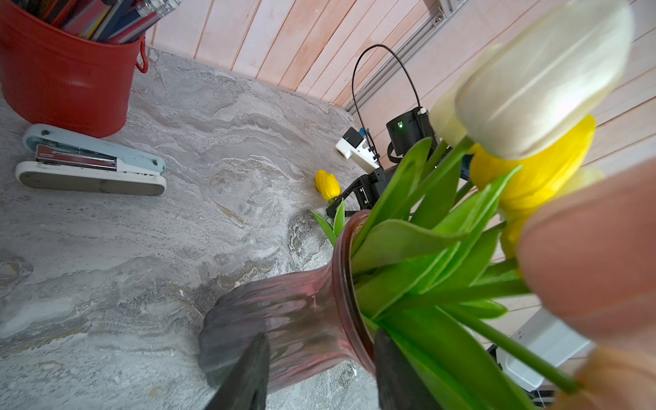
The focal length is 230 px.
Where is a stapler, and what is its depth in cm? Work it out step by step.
Pixel: (80, 163)
Endpoints: (88, 191), (99, 139)
Apparent size = sqrt((99 - 88)**2 + (191 - 139)**2) = 53 px
Physical size ~ 4.9 cm
Depth = focal length * physical size / apparent size = 230 * 4.9 / 53 = 21.3 cm
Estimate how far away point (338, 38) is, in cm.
55.0
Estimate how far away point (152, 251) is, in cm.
24.6
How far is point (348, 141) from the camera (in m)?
0.383
